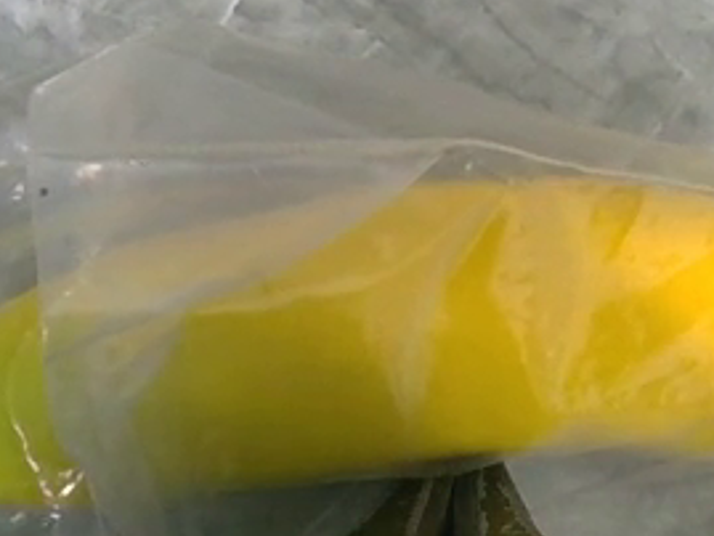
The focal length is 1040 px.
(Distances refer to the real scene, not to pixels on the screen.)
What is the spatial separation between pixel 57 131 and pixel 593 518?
0.097 m

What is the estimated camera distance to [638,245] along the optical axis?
0.134 m

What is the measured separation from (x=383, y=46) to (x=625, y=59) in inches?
1.41

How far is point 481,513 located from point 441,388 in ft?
0.071

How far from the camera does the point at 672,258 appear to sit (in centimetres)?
13.4

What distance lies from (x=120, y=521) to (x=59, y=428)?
1.5 cm

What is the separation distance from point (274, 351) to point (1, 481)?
38 millimetres

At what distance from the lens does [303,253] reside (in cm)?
13.1

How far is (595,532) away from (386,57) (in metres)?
0.081

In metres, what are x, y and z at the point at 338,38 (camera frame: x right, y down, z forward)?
(-0.002, -0.029, 0.138)

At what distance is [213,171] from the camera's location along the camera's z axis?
0.134 metres

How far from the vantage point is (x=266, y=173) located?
0.442ft

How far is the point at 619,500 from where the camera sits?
16.3cm

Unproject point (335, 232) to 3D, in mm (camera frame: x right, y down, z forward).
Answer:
(-2, -4, 132)

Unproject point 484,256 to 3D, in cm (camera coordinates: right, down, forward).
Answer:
(1.6, -0.1, 13.1)

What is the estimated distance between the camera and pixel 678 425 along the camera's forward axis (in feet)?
0.452

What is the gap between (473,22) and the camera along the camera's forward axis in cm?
14.2

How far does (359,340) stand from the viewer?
0.420 feet
